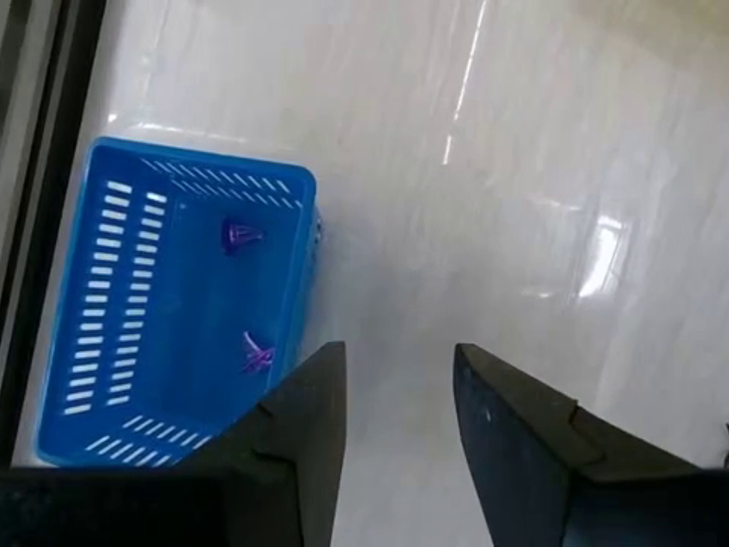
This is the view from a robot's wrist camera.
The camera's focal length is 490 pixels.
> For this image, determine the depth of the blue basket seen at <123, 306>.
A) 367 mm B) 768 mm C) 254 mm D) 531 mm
C)
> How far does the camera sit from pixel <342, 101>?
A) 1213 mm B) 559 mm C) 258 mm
C)
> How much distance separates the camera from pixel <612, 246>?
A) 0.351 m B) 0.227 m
B)
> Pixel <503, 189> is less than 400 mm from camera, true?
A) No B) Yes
B)
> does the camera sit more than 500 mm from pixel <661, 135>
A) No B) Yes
A)
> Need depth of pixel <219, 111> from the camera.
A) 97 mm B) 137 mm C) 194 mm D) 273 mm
D)
